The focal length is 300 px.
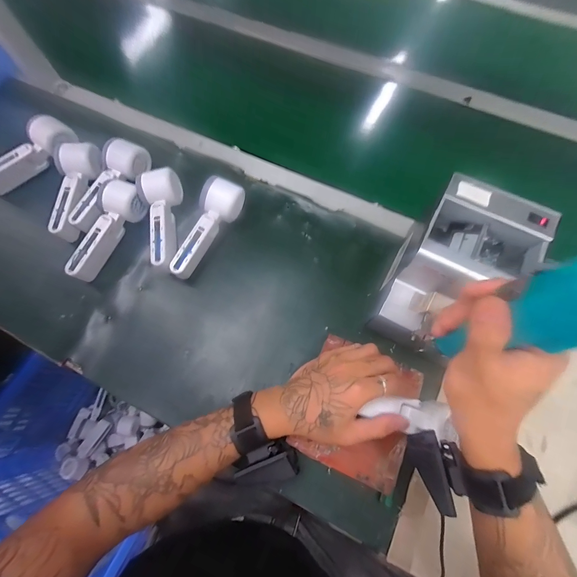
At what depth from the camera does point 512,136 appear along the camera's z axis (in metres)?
0.522

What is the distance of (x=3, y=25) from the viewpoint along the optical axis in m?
0.533

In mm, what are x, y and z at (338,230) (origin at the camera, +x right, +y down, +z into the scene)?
(81, -93, 475)

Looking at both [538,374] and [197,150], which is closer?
[538,374]

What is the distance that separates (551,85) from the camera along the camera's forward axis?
72.8 centimetres

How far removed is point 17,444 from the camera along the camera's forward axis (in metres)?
0.760

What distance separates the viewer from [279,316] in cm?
44.2

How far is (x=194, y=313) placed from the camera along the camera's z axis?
440 mm

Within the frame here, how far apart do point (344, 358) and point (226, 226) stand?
0.892 ft

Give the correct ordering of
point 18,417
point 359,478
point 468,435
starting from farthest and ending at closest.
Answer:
1. point 18,417
2. point 359,478
3. point 468,435

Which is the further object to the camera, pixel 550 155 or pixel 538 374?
pixel 550 155

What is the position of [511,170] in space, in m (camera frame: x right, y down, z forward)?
(0.407, -0.215, 0.541)

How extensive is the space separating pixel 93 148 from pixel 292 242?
1.136 feet

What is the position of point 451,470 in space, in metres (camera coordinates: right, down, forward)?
(0.146, 0.163, 0.265)

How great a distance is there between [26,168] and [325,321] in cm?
54.5

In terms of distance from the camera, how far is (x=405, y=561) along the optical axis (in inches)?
13.25

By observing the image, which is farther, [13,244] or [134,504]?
[13,244]

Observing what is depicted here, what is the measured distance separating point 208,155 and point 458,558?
0.669 metres

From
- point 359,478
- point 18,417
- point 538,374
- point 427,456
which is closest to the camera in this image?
point 538,374

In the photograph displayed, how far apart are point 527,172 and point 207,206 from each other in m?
0.562

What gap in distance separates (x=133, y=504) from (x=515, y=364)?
0.366 meters

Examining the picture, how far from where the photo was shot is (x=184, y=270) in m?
0.431

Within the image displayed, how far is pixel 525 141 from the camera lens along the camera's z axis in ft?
1.684
